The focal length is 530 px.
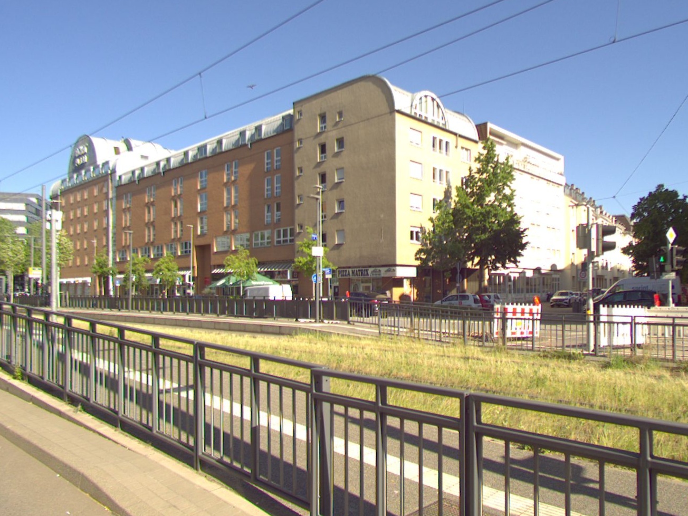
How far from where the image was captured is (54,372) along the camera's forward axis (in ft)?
24.6

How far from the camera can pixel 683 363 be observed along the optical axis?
934 centimetres

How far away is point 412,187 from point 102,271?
157ft

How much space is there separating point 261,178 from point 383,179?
1816cm

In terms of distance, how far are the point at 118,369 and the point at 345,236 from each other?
3911 centimetres

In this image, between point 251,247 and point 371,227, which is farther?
point 251,247

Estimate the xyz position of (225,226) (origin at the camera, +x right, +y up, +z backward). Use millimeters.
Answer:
(-13744, 3497, -62433)

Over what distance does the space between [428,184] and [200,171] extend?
1278 inches

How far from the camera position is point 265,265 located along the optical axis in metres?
57.4

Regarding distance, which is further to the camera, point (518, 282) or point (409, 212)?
point (518, 282)

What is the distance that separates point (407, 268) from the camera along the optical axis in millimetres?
46321

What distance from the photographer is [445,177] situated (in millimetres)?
49050

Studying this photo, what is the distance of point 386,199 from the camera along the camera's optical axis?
4357 cm

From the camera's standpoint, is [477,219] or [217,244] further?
[217,244]

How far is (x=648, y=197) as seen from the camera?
172 ft

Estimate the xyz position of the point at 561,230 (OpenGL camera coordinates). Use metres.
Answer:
(29.05, 3.60, -68.72)

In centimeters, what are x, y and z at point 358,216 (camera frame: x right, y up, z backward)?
(132, 353, -4584)

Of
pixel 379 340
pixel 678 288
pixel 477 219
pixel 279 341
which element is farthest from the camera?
pixel 477 219

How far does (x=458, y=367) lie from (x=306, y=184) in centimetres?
4239

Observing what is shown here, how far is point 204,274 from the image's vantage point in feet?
222

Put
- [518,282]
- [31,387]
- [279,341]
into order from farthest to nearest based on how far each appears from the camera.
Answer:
[518,282] → [279,341] → [31,387]

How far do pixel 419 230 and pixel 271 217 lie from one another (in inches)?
697

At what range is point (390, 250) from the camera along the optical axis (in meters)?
43.2
